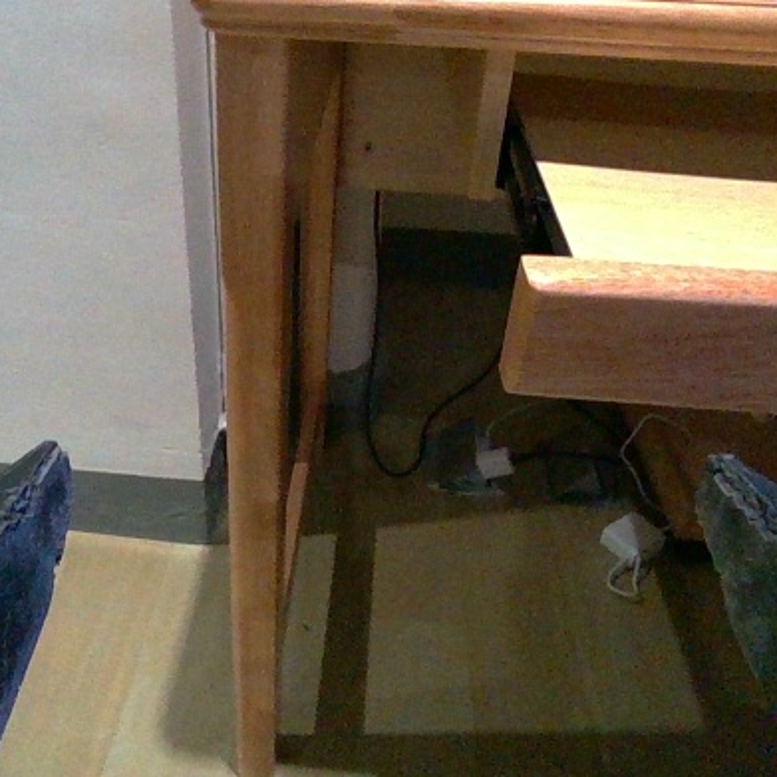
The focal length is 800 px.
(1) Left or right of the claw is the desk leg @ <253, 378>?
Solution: left
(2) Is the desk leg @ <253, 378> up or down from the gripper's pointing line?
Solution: down
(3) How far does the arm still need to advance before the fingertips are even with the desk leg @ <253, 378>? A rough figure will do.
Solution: 33 centimetres
